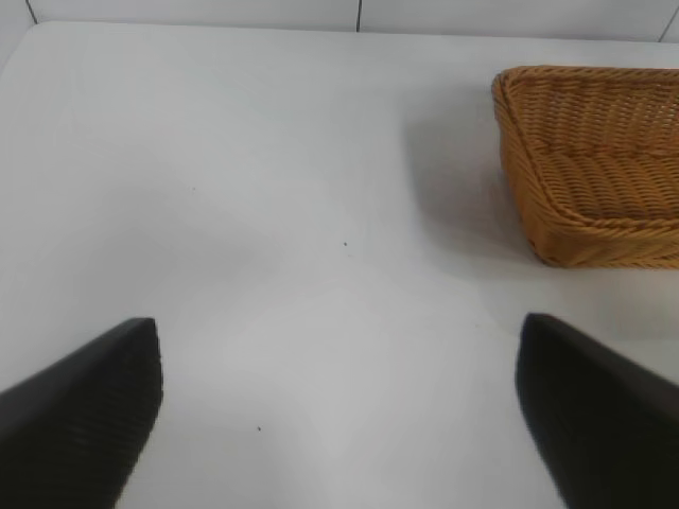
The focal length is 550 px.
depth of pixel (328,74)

0.616 meters

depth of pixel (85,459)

0.084 meters

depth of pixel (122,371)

0.097 meters

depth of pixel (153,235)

0.459 meters

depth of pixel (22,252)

0.440 meters

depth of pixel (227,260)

0.448 meters

